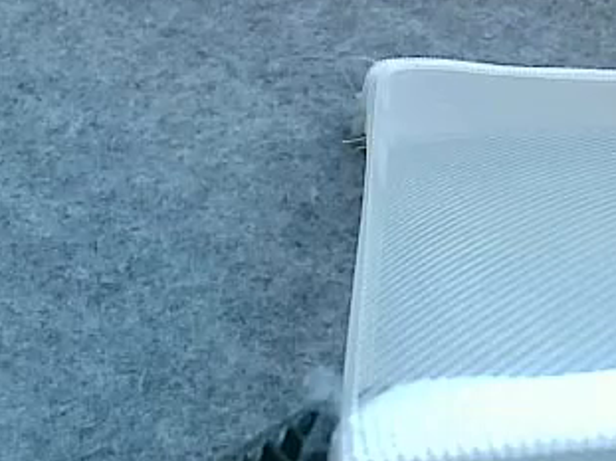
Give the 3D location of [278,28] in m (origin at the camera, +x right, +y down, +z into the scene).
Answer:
(-0.010, -0.072, 0.328)

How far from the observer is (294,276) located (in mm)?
261

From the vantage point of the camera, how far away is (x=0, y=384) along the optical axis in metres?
0.246

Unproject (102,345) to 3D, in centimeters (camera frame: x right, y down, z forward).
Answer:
(-5.7, 3.2, 25.1)

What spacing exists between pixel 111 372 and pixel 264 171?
0.081 meters

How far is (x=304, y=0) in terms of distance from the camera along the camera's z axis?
33.8cm

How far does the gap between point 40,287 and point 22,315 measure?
1.0cm

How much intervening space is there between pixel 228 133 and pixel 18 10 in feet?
0.336

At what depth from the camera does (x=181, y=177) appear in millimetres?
287

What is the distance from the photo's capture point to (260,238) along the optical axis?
0.270m

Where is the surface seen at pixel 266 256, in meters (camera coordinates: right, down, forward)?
(-0.012, 0.008, 0.266)

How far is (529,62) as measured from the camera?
0.310 meters

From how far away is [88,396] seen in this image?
0.793ft

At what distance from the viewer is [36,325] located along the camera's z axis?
256mm

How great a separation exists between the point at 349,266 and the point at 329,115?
0.061 meters

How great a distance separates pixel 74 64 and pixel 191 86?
4.3 centimetres

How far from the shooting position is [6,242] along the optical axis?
0.275 meters
